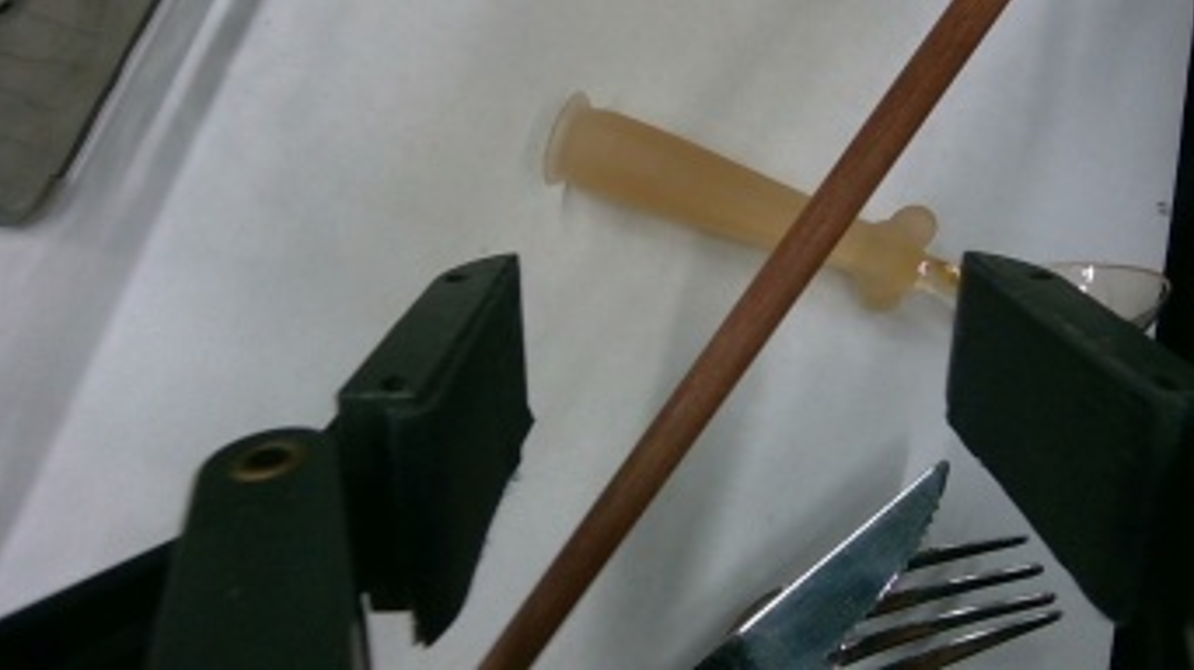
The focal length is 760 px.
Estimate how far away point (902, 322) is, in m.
0.162
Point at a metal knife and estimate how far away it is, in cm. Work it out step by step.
Location: (846, 581)
Edges: (818, 561), (864, 618)
Size in the image = √((864 − 818)² + (618 − 561)²) = 73 px
Actual size ≈ 1.3 cm
Distance from the camera = focal length × actual size ÷ size in the image = 760 × 1.3 ÷ 73 = 13.5 cm
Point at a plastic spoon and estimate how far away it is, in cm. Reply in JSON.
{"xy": [706, 193], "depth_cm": 15.8}
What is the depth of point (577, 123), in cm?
16.3
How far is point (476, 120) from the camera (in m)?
0.177
